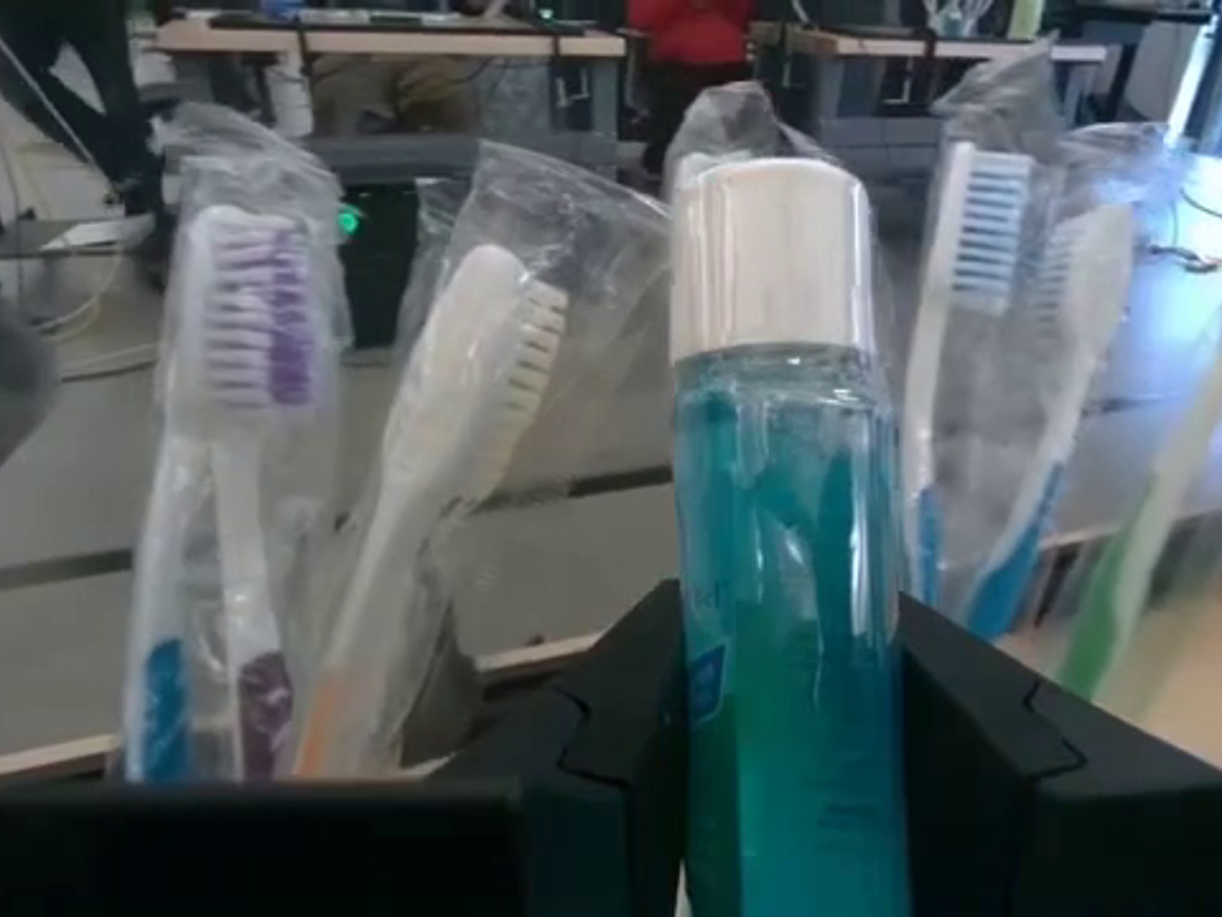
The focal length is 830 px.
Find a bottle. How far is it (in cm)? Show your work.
Pixel: (782, 416)
Edges: (679, 543), (898, 536)
Size in the image = sqrt((898 - 679)^2 + (543 - 536)^2) = 219 px
Physical size ≈ 2.2 cm
Depth = focal length * physical size / size in the image = 830 * 2.2 / 219 = 8.3 cm
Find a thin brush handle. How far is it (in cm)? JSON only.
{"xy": [255, 671], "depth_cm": 12.0}
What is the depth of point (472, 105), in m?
2.878
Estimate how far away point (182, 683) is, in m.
0.118
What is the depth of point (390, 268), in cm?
266.8
